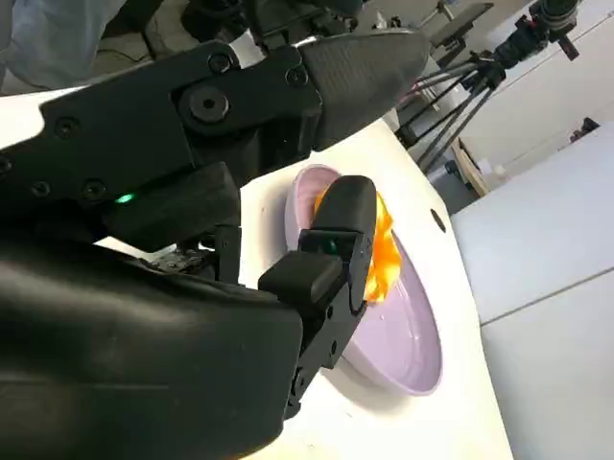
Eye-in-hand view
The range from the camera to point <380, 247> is 13in.
